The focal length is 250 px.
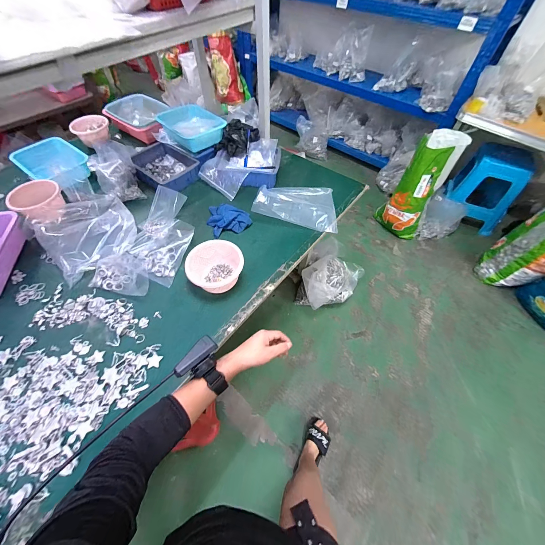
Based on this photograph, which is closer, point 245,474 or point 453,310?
point 245,474

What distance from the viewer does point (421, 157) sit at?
127.2 centimetres

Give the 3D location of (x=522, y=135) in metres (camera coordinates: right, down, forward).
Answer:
(1.263, -0.692, 1.263)

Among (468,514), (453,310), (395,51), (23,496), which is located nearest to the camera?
(23,496)

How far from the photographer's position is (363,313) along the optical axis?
4.504 feet

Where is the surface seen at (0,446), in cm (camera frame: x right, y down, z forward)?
(-52.9, 33.8, 48.5)

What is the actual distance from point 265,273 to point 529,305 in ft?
5.016

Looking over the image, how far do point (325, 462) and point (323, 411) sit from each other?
0.605ft

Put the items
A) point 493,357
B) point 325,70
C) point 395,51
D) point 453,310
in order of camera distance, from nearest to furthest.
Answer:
1. point 493,357
2. point 453,310
3. point 395,51
4. point 325,70

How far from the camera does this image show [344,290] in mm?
1317

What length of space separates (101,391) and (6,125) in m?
1.668

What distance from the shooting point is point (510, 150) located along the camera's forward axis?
54.24 inches

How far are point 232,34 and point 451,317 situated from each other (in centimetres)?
262.2

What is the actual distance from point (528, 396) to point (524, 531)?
506mm

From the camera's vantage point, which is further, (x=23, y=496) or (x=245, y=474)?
(x=245, y=474)

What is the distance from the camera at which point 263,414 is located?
43.98 inches

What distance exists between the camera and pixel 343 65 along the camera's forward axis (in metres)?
1.786

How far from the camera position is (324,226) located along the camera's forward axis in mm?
812

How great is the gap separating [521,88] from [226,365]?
1.892 metres

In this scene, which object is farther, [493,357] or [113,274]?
[493,357]

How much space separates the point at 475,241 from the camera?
1.762 metres

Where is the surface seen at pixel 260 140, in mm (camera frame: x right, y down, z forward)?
(-45, -506, 953)

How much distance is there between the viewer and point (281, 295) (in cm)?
140.0
